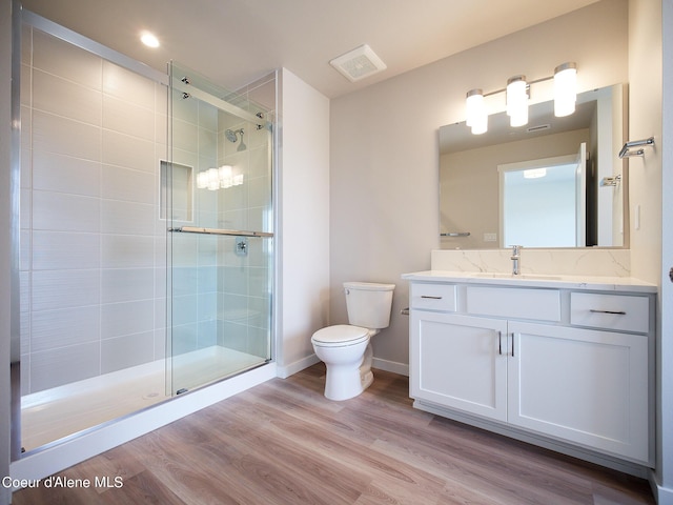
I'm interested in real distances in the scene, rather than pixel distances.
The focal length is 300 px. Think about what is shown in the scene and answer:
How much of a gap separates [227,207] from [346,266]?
1154 mm

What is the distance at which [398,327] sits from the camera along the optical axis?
2.49 m

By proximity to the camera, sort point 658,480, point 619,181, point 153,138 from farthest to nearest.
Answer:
point 153,138
point 619,181
point 658,480

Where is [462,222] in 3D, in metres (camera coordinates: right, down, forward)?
(0.93, -0.22, 2.22)

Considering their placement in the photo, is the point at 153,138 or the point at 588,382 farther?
the point at 153,138

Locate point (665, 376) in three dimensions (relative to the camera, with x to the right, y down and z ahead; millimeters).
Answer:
(1290, 485, 1186)

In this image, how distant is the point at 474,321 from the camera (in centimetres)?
165

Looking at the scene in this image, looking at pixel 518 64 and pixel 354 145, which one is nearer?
pixel 518 64

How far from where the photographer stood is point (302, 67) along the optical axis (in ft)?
7.97

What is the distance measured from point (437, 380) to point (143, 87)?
3098mm

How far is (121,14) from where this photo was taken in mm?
1854

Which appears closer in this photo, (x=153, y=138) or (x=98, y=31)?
(x=98, y=31)

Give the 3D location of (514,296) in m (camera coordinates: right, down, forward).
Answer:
(0.91, 0.22, 1.55)

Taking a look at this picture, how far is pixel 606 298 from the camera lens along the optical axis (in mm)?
1338

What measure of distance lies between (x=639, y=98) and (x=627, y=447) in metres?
1.62

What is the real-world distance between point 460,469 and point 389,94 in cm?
260

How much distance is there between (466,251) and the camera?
2.19 m

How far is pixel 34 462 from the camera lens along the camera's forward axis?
4.25 feet

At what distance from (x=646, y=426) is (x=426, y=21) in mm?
2392

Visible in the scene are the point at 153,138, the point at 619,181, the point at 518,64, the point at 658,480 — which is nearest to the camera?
the point at 658,480

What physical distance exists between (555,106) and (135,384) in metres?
3.44

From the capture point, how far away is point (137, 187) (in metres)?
2.43

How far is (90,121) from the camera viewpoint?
2.17m
